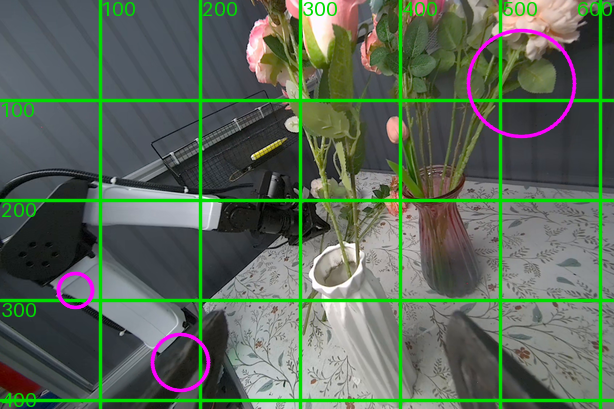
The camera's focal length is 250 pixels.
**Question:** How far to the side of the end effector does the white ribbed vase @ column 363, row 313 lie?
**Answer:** 32 millimetres to the right

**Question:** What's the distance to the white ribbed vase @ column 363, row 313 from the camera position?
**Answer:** 276 millimetres

